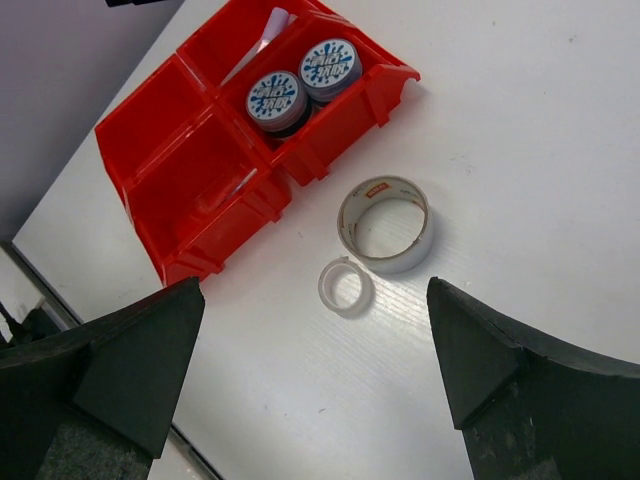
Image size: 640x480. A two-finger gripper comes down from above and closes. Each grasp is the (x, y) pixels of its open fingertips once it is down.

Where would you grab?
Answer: [[331, 257], [357, 320]]

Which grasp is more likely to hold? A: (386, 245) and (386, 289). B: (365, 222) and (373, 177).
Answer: A

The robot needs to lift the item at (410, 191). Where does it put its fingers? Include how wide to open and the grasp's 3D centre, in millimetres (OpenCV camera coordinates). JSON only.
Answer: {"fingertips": [[411, 214], [436, 199]], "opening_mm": 28, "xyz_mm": [91, -29, 374]}

